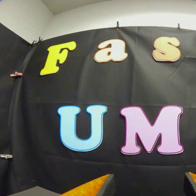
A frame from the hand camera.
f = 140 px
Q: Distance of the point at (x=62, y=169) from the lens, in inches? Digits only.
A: 32.0
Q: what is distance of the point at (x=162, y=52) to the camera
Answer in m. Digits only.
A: 0.827
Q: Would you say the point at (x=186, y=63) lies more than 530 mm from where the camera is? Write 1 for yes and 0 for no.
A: 1
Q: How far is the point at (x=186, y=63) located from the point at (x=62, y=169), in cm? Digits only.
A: 111.4
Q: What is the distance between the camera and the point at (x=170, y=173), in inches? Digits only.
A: 23.3
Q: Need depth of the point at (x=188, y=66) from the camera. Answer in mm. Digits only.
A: 743
